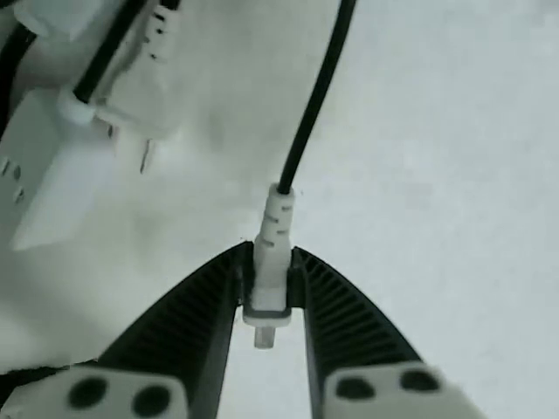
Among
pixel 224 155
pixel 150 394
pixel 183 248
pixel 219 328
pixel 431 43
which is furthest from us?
pixel 183 248

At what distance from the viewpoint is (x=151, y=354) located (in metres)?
0.085

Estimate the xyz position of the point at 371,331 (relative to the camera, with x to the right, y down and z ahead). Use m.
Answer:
(0.022, 0.030, 0.092)

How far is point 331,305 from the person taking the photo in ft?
0.336

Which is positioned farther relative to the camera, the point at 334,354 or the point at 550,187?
the point at 550,187

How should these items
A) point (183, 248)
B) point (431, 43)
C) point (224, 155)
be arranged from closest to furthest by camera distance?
point (431, 43)
point (224, 155)
point (183, 248)

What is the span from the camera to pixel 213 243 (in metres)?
0.164

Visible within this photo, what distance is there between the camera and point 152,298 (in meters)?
0.183

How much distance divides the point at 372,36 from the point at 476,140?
50mm

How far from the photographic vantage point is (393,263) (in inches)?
6.34

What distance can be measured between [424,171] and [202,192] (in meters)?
0.082

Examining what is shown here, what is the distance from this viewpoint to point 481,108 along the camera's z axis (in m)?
0.127

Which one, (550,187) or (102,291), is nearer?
(550,187)

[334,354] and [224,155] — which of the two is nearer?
[334,354]

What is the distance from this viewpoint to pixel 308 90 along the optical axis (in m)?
0.129

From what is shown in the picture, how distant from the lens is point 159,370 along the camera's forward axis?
0.264ft

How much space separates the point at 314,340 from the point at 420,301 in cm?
9.5

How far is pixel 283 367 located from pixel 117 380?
138mm

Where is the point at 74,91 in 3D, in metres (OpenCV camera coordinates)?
(-0.061, -0.034, 0.121)

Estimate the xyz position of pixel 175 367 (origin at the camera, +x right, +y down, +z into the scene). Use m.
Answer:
(-0.020, 0.034, 0.082)

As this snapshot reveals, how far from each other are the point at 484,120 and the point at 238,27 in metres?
0.084

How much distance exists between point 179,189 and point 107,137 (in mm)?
32

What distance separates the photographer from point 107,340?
0.200 m
